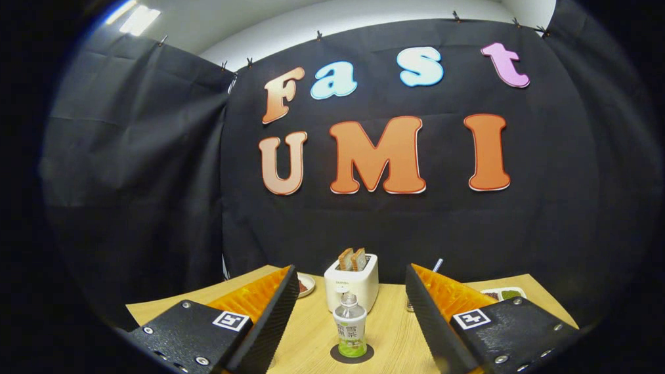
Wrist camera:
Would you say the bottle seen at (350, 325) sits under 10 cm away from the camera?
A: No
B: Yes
A
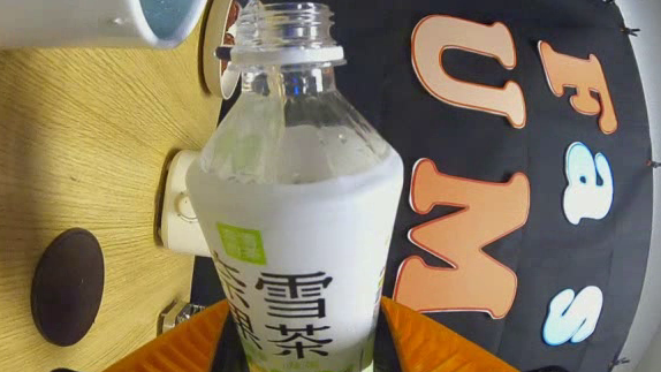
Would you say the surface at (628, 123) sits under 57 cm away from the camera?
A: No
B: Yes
A
